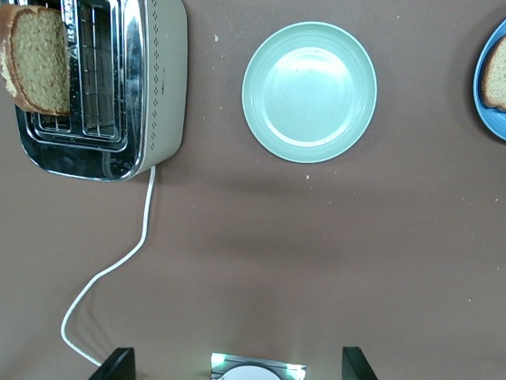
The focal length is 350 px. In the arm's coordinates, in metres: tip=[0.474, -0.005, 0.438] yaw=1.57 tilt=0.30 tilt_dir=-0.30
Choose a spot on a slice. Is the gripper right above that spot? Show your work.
Slice: pixel (28, 32)
Where the gripper would land: (280, 159)
Error right in the picture: about -0.240 m
Error up in the picture: about 0.169 m
Picture right, in the arm's axes = (cos(yaw), sin(yaw)) = (cos(1.57), sin(1.57)) = (0.001, 1.000)
Picture up, in the arm's axes = (-sin(yaw), cos(yaw)) = (-1.000, 0.001)
Move = error right * picture right + error up * picture up = -0.240 * (0.001, 1.000) + 0.169 * (-1.000, 0.001) = (-0.169, -0.240) m
Target = tip + move = (0.474, -0.005) + (-0.169, -0.240) = (0.305, -0.245) m
Distance to move = sqrt((-0.169)^2 + (-0.240)^2) = 0.294 m
Lined up (within 0.02 m)? 0.294 >= 0.02, so no
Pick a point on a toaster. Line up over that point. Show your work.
Toaster: pixel (121, 129)
Where the gripper would land: (280, 159)
Error right in the picture: about -0.173 m
Error up in the picture: about 0.072 m
Picture right, in the arm's axes = (cos(yaw), sin(yaw)) = (cos(1.57), sin(1.57)) = (0.001, 1.000)
Picture up, in the arm's axes = (-sin(yaw), cos(yaw)) = (-1.000, 0.001)
Move = error right * picture right + error up * picture up = -0.173 * (0.001, 1.000) + 0.072 * (-1.000, 0.001) = (-0.072, -0.173) m
Target = tip + move = (0.474, -0.005) + (-0.072, -0.173) = (0.402, -0.178) m
Distance to move = sqrt((-0.072)^2 + (-0.173)^2) = 0.187 m
Lined up before moving (within 0.02 m)? 0.187 >= 0.02, so no
